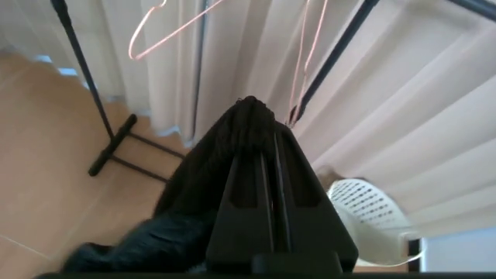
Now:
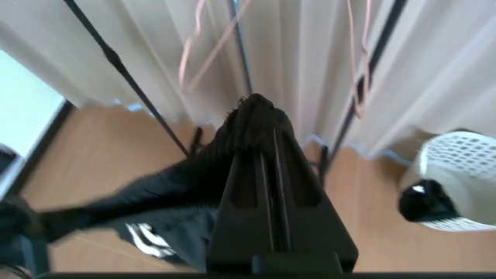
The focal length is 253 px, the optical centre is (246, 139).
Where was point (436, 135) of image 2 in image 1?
[344, 178]
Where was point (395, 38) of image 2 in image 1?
[332, 84]
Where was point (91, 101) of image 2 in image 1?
[13, 49]
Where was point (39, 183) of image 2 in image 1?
out of view
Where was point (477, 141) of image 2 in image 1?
[371, 191]
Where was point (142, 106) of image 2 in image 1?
[77, 72]
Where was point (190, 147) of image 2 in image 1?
[118, 133]
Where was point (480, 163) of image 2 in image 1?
[369, 211]
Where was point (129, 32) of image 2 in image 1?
out of view
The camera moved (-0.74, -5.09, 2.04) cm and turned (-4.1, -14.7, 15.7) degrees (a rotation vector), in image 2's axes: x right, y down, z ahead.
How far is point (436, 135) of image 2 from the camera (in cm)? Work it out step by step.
Match in image 1: (344, 178)
Lens distortion: small
Without the rotation = (344, 178) rotated by (4.1, 14.7, -15.7) degrees = (433, 123)
Disparity in y = 123 - 135 = -12 px
Pixels from centre = 123 - 139 = -16 px
Depth = (focal length × move down - pixels from centre × move ahead) / disparity = (253 × (-5.09) - (-16) × 2.04) / (-12) = (-1287.77 - (-32.64)) / (-12) = -1255.13 / (-12) = 104.6 cm
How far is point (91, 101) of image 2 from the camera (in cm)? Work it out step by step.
Match in image 1: (13, 49)
Lens distortion: small
Without the rotation = (13, 49) rotated by (4.1, 14.7, -15.7) degrees = (94, 95)
Disparity in y = 95 - 101 = -6 px, too small to triangulate
Depth by eye ≈ 176.9 cm
